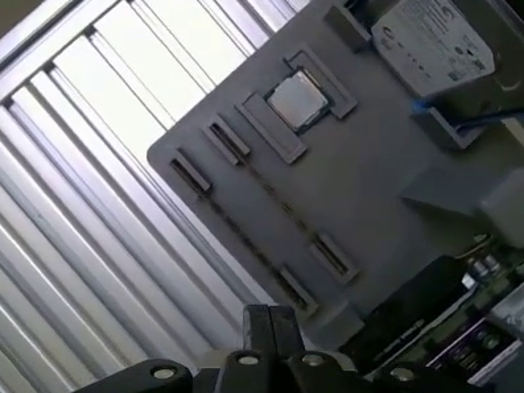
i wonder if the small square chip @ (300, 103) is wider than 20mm yes
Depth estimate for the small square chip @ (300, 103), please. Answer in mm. 361
